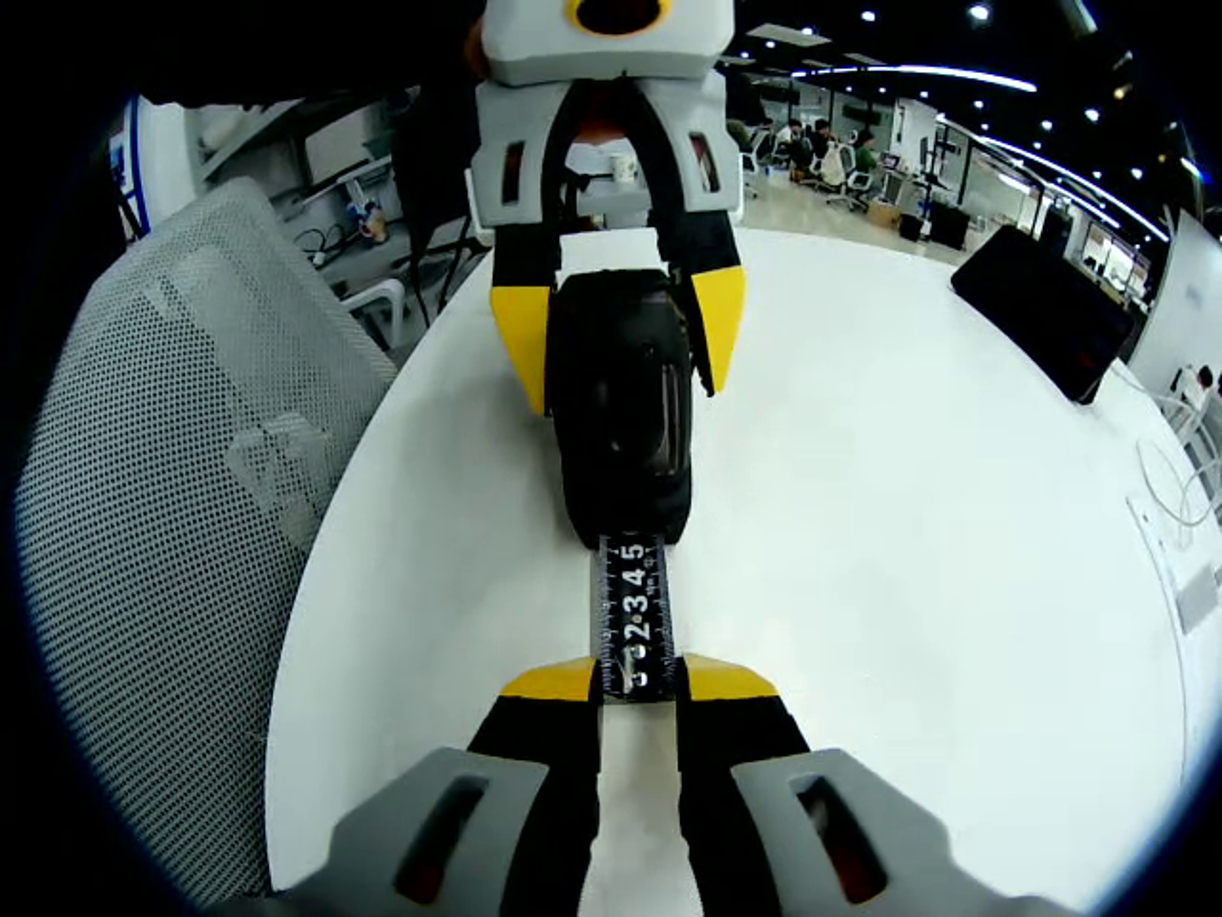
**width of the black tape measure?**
Just about 0.023 m.

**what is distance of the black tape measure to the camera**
The depth is 0.124 m.

